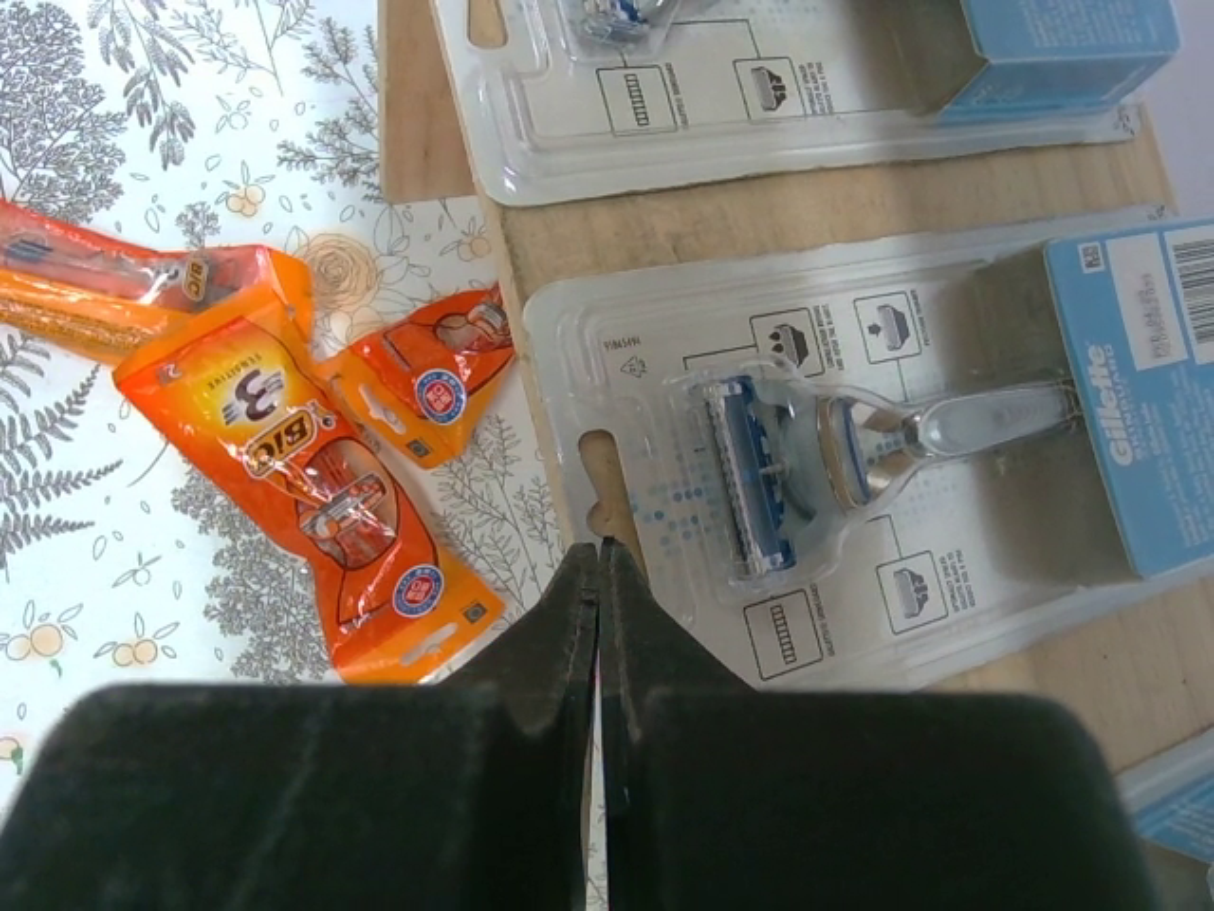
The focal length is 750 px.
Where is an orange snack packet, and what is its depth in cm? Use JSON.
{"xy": [224, 388], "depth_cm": 30.2}
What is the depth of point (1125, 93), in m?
0.201
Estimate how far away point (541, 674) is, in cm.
8.3
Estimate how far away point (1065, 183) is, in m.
0.205
